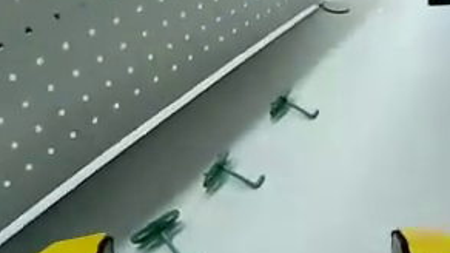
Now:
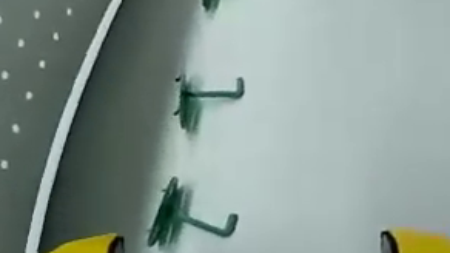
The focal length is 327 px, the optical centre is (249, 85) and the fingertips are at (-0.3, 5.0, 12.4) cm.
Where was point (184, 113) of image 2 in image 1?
[211, 177]
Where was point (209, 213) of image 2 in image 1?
[186, 247]
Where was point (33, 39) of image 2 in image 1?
[118, 85]
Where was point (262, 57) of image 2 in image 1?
[292, 170]
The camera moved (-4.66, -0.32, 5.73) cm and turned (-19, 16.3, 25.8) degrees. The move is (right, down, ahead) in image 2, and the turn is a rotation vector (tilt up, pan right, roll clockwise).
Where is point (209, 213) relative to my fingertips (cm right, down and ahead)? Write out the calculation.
Match in image 1: (186, 247)
Lens distortion: too large to triangulate
Depth ~ 18.1 cm
Right of the camera ~ -2.4 cm
Down from the camera ~ 7.5 cm
From the fingertips = (right, down, depth) - fingertips = (-2.4, 7.5, 18.1) - (-0.3, 5.0, 12.4) = (-2.1, 2.5, 5.7) cm
Between the fingers? no
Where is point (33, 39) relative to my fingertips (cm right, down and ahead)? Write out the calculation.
Match in image 1: (118, 85)
Lens distortion: too large to triangulate
Depth ~ 19.3 cm
Right of the camera ~ -15.3 cm
Down from the camera ~ -3.2 cm
From the fingertips = (right, down, depth) - fingertips = (-15.3, -3.2, 19.3) - (-0.3, 5.0, 12.4) = (-15.0, -8.2, 6.9) cm
Between the fingers? no
